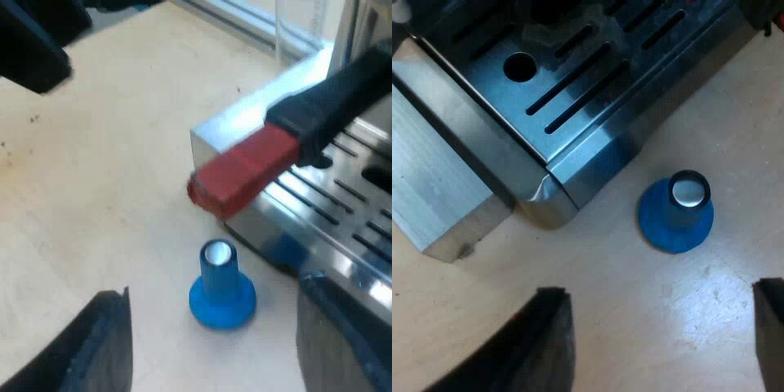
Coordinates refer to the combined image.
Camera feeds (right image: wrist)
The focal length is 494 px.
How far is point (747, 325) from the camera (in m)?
0.326
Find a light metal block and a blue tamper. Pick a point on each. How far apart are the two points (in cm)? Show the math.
Light metal block: at (435, 188), depth: about 27.9 cm
Blue tamper: at (676, 214), depth: about 27.9 cm
Offset in the image plane: about 13.6 cm
Depth offset = 27.9 - 27.9 = 0.0 cm
Total distance = sqrt(offset in the image plane^2 + depth offset^2) = sqrt(13.6^2 + 0.0^2) = 13.6 cm
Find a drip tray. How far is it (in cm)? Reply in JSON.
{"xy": [574, 89], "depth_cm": 29.3}
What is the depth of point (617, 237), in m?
0.333
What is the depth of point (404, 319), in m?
0.313
